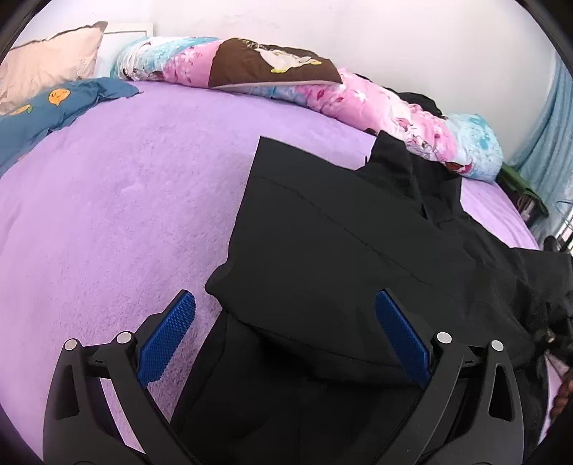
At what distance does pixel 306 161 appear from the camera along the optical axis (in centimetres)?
27.0

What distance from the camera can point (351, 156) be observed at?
469 mm

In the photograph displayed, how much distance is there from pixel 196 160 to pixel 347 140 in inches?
16.48

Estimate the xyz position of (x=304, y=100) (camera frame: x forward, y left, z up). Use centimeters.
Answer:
(66.3, -7.4, 45.7)

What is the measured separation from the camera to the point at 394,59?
29.28 inches

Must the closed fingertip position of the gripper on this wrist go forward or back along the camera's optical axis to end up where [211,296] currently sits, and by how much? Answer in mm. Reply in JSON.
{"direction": "forward", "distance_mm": 33}

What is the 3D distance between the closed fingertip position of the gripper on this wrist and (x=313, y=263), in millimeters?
50

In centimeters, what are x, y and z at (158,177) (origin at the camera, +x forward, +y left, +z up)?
(26.5, 17.2, 7.7)

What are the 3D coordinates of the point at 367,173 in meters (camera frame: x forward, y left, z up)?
(0.338, -0.139, 0.098)

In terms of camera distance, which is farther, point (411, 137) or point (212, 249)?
point (411, 137)

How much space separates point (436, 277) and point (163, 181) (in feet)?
1.17

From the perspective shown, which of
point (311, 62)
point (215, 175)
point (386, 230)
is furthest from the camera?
point (311, 62)

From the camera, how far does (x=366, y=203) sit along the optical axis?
0.24 metres

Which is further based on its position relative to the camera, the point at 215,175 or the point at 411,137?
the point at 411,137

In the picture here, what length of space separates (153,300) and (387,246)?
0.725 feet

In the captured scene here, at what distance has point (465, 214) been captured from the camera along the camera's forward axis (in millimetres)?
335

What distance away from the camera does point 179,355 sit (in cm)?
12.2

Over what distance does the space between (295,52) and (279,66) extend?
18.6cm

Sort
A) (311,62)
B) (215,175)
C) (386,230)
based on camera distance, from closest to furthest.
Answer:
(386,230) < (215,175) < (311,62)

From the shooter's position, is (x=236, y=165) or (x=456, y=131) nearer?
(x=236, y=165)

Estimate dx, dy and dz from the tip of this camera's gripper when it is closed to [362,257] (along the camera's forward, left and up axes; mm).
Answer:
(59, -72, 12)

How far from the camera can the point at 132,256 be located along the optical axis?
0.17m

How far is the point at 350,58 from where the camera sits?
80.7 centimetres

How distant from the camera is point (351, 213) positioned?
226 millimetres

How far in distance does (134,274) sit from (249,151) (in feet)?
0.92

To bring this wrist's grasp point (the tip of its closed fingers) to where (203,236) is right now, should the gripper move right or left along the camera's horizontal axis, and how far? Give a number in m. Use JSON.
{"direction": "left", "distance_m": 0.080}

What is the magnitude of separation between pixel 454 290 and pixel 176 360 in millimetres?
280
